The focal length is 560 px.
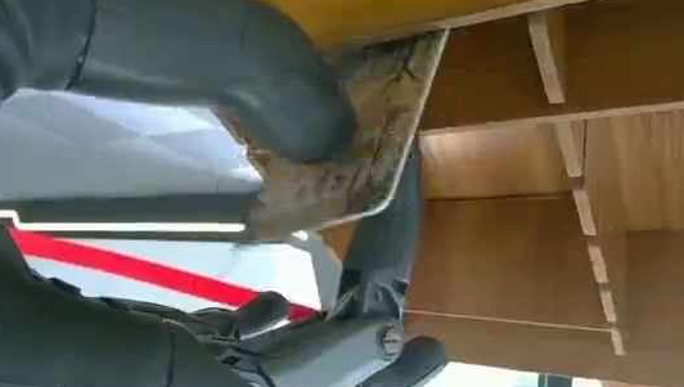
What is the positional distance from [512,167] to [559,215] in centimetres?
2.6

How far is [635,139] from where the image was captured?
183mm

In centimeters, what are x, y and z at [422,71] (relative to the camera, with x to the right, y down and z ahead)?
(1.7, -2.7, 12.1)

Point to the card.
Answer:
(361, 136)

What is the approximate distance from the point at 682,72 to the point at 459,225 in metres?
0.127

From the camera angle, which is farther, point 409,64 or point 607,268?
point 607,268

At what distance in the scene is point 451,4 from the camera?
0.384 feet

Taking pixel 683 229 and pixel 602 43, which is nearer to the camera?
pixel 602 43

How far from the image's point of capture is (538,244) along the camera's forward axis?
0.212 meters

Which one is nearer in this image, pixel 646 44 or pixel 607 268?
pixel 646 44

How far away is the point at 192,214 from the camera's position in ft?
11.486

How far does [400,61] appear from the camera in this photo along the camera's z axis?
127 millimetres

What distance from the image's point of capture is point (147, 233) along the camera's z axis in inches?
142.39

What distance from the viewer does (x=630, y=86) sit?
120mm

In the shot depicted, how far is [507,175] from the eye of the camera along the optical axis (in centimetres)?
21.7

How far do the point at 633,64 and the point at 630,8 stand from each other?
15 mm

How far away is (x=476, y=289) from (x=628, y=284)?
2.29 inches

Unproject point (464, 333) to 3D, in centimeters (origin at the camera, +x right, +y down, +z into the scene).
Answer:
(5.4, 6.2, 24.2)
